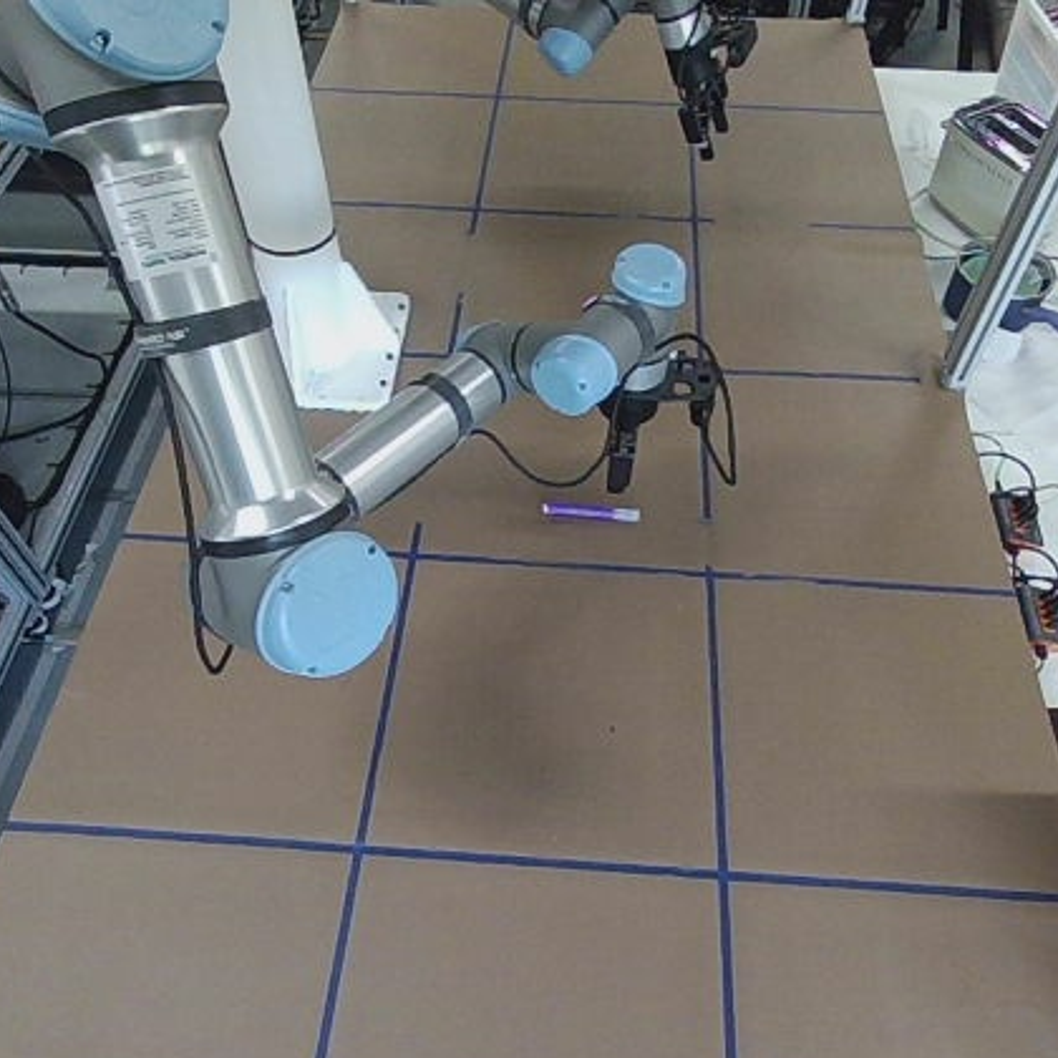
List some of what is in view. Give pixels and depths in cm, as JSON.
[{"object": "aluminium frame post", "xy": [1051, 187], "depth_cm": 115.5}, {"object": "dark blue pot with lid", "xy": [1026, 308], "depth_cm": 163.4}, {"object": "silver toaster", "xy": [988, 147], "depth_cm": 173.7}]
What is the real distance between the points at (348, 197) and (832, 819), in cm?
137.6
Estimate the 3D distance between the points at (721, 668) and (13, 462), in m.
1.97
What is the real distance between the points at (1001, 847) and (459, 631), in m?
0.67
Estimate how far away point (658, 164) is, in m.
1.79
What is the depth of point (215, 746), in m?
1.09
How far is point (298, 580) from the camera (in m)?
0.68
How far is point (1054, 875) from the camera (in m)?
1.00
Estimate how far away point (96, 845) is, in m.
1.03
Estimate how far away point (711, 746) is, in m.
1.09
